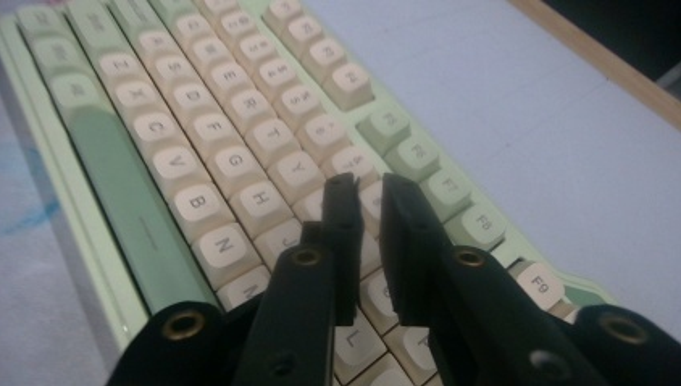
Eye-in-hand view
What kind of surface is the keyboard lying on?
It is lying on a pale, whitish surface.

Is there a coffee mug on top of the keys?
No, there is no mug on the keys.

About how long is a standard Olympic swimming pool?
An Olympic swimming pool is 50 metres long.

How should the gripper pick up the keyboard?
Grip its edge gently, avoiding the keys.

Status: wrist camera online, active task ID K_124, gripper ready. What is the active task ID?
K_124

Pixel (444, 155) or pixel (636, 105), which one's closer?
pixel (444, 155)

